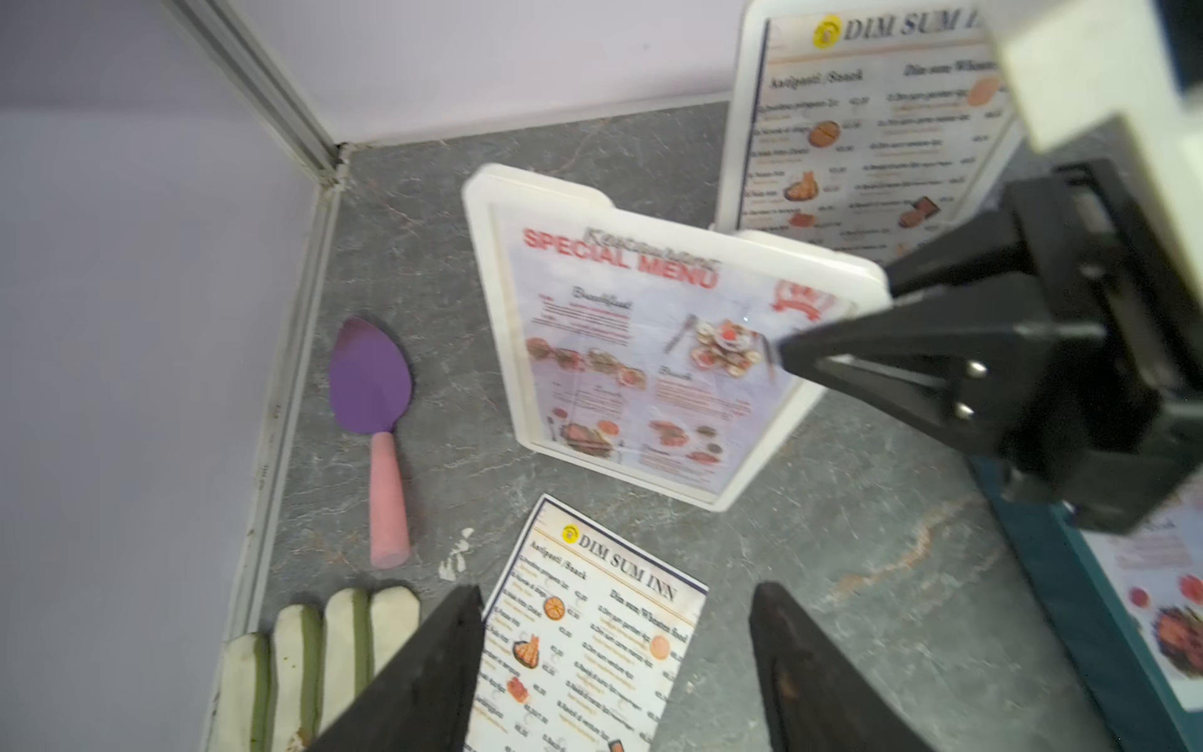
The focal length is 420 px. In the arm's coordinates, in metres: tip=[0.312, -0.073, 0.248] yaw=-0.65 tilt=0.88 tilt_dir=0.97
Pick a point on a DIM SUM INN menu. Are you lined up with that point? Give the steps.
DIM SUM INN menu: pixel (591, 615)
Where the gripper would land, going straight down: (626, 581)
Error right in the picture ≈ -0.026 m
Error up in the picture ≈ -0.021 m
Picture right, in the arm's axes = (cos(yaw), sin(yaw)) = (cos(-0.65), sin(-0.65)) = (0.796, -0.605)
Picture up, in the arm's axes = (-sin(yaw), cos(yaw)) = (0.605, 0.796)
Move = error right × picture right + error up × picture up = -0.026 × (0.796, -0.605) + (-0.021) × (0.605, 0.796) = (-0.033, -0.001) m
New position = tip + move = (0.312, -0.073) + (-0.033, -0.001) = (0.279, -0.074) m
Distance to move = √((-0.033)² + (-0.001)²) = 0.033 m
Lined up (within 0.02 m)? 0.033 ≥ 0.02, so no
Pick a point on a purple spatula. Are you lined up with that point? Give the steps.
Purple spatula: pixel (369, 371)
Where the gripper would land, going straight down: (626, 581)
Error right in the picture ≈ -0.230 m
Error up in the picture ≈ 0.162 m
Picture right, in the arm's axes = (cos(yaw), sin(yaw)) = (cos(-0.65), sin(-0.65)) = (0.796, -0.605)
Picture up, in the arm's axes = (-sin(yaw), cos(yaw)) = (0.605, 0.796)
Move = error right × picture right + error up × picture up = -0.230 × (0.796, -0.605) + 0.162 × (0.605, 0.796) = (-0.085, 0.268) m
New position = tip + move = (0.312, -0.073) + (-0.085, 0.268) = (0.227, 0.195) m
Distance to move = √((-0.085)² + 0.268²) = 0.281 m
Lined up (within 0.02 m)? 0.281 ≥ 0.02, so no
